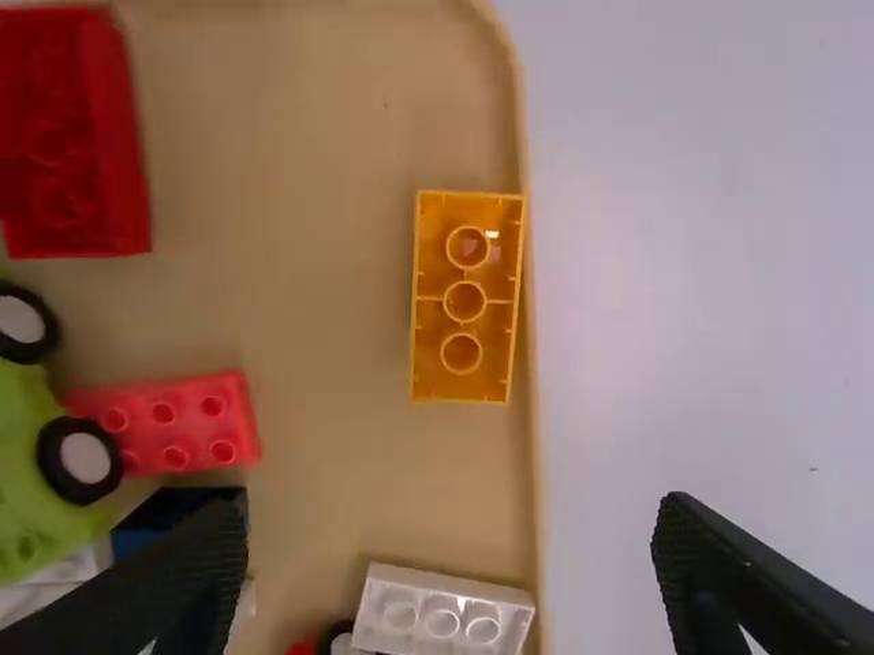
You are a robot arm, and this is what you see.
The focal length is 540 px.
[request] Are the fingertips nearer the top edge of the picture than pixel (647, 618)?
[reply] Yes.
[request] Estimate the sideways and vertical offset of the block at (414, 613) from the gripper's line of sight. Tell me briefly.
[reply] 0.5 inches to the left and 4.3 inches down to line up with the block at (414, 613).
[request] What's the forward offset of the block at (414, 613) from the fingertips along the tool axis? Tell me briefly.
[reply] About 2.4 inches.
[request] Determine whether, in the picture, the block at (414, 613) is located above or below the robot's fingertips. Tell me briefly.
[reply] The block at (414, 613) appears below the robot's fingertips in the picture.
